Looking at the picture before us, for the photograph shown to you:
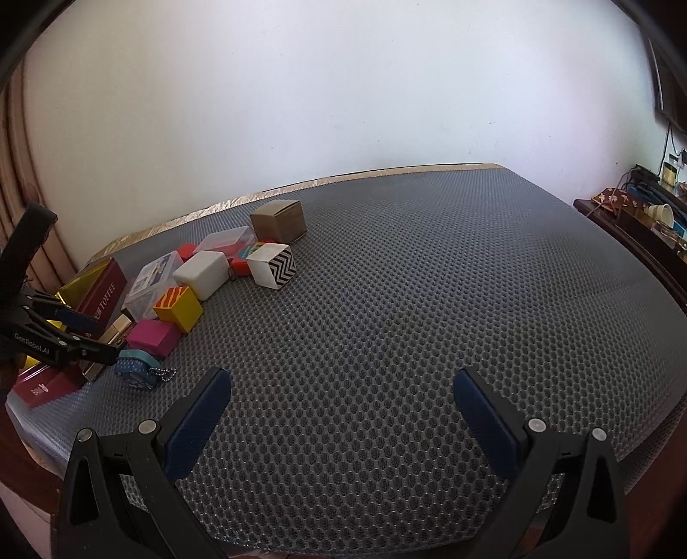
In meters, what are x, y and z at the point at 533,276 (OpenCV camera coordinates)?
(0.163, -0.013, 0.183)

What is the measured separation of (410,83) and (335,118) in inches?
6.51

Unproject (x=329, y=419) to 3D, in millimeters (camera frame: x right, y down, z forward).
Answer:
(-8, 69, 132)

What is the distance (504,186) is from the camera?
339 millimetres

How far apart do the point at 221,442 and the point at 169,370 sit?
83mm

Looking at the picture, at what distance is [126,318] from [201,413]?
220 mm

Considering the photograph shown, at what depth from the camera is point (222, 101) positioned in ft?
1.254

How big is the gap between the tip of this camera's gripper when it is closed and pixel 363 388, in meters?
0.025

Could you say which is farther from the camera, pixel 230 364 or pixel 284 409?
pixel 230 364

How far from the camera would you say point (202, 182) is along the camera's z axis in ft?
1.627

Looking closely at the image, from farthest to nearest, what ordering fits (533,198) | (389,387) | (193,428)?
(533,198)
(389,387)
(193,428)

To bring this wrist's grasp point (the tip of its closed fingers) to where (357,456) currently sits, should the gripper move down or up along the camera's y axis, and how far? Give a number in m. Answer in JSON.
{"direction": "down", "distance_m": 0.044}

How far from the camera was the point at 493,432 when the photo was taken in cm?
6.8

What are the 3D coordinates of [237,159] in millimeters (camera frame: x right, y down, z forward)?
(-220, -275, 471)

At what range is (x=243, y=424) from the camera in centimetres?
13.5

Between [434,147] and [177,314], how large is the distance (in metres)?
0.532

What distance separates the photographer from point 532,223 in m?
0.247

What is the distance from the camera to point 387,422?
4.95 inches

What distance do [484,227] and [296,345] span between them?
0.225 metres

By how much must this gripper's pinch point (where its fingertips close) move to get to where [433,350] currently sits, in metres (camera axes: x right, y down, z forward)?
(0.054, -0.001, 0.024)

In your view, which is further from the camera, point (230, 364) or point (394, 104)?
point (394, 104)

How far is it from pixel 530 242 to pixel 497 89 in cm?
42.2

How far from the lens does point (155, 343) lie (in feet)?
0.570

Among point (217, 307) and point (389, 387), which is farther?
point (217, 307)

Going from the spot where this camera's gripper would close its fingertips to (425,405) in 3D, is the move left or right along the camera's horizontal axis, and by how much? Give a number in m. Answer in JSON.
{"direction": "right", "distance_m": 0.043}

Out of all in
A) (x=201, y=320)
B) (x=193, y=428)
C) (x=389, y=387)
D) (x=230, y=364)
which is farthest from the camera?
(x=201, y=320)

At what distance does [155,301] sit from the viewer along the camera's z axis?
0.216 meters
